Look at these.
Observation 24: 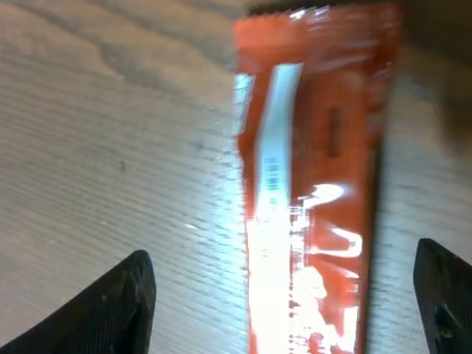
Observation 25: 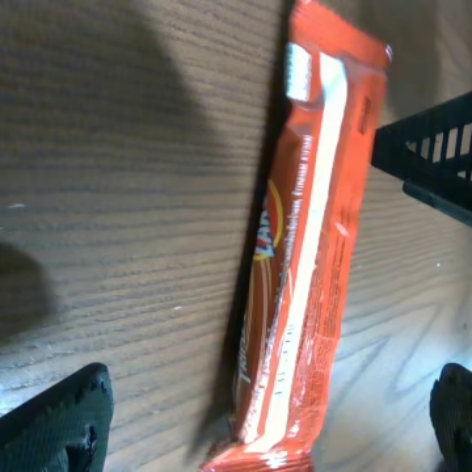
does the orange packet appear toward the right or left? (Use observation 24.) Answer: right
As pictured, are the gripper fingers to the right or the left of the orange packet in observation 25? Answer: left
